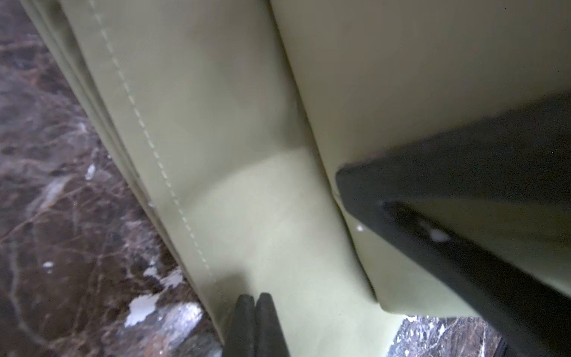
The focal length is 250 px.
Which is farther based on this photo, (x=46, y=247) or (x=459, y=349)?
(x=459, y=349)

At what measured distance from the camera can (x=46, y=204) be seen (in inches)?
2.49

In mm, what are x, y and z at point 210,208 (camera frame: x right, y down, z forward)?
(-28, 10, 90)

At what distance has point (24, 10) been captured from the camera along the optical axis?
0.193ft

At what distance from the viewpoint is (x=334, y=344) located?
128 millimetres

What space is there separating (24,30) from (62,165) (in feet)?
0.119

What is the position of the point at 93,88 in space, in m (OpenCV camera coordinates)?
(-0.057, -0.025, 0.067)

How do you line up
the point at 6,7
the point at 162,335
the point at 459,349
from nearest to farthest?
the point at 6,7, the point at 162,335, the point at 459,349

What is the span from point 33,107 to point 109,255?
45mm

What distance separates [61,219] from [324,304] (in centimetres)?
10.9

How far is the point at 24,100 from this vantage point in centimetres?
6.0

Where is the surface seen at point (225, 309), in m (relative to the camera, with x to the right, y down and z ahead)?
(-0.023, 0.046, 0.095)

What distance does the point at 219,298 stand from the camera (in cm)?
9.3

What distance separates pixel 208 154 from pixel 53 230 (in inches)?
1.95

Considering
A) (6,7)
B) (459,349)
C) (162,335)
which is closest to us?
(6,7)

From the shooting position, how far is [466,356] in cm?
24.7

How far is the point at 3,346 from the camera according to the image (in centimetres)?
5.8

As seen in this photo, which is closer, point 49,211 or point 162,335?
point 49,211

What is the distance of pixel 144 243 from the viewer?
8.0 centimetres

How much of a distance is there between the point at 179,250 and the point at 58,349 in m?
0.040

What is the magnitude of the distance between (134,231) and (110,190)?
0.047 ft

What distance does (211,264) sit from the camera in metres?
0.090

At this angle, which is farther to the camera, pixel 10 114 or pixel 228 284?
pixel 228 284
